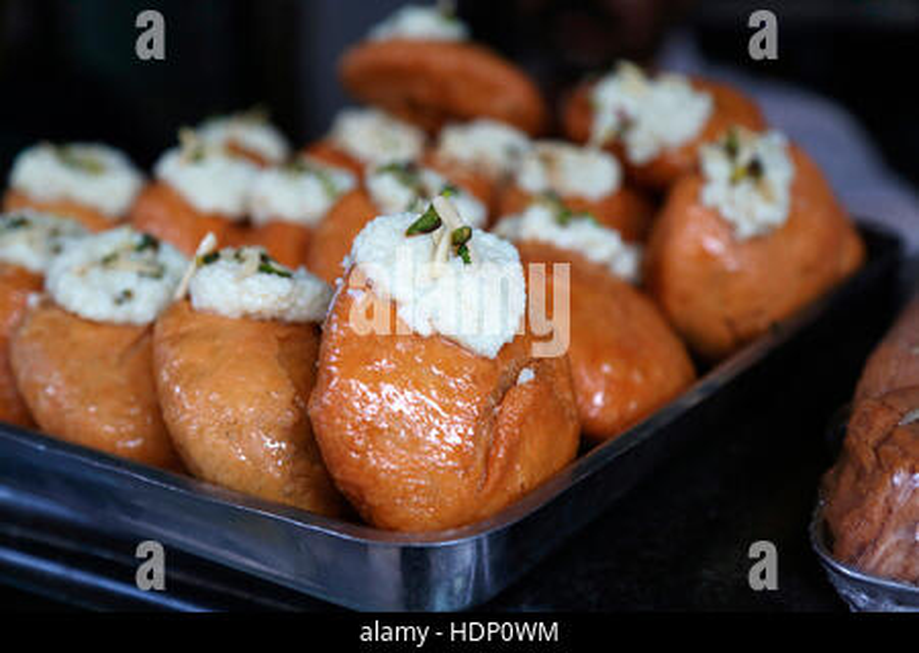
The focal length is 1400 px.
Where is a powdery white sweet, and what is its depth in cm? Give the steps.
Location: (446, 286)
Edge pixels: (356, 241), (521, 319)
Size in pixels = √((521 - 356)² + (319 - 241)²) = 183 px
Real size ≈ 4.6 cm
Distance = focal length × real size / size in pixels = 1400 × 4.6 / 183 = 35.2 cm
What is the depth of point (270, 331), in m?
0.39
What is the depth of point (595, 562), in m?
0.39
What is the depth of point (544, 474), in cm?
37.8
